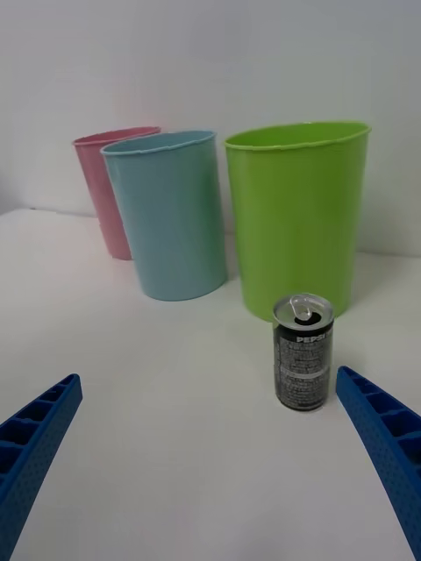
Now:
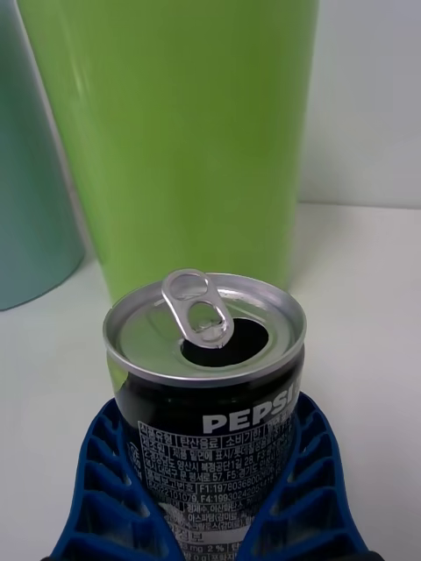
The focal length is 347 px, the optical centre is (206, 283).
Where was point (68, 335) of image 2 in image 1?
[221, 315]
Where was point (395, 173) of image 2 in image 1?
out of view
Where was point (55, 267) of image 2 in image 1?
[214, 280]
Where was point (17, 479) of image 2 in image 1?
[202, 367]
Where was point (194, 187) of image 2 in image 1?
[295, 249]
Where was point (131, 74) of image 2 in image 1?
[273, 205]
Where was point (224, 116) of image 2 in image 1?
[312, 221]
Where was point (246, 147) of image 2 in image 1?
[321, 234]
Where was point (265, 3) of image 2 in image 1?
[331, 181]
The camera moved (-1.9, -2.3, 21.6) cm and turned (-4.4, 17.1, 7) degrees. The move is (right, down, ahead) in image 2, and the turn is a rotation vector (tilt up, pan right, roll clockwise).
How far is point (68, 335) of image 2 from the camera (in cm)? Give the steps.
Same point in image 1: (221, 315)
Lens distortion: small
Corrected for the turn = (221, 315) rotated by (4.4, -17.1, -7) degrees = (118, 293)
Parallax in x = 118 - 68 = 50 px
Pixels from centre = 118 - 206 = -88 px
Depth = (focal length × move right - pixels from centre × move ahead) / parallax = (347 × (-1.9) - (-88) × 21.6) / 50 = (-659.3 - (-1900.8)) / 50 = 1241.5 / 50 = 24.8 cm
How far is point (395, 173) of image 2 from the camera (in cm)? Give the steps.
Same point in image 1: out of view, so can't triangulate
Depth by eye ≈ 36.2 cm
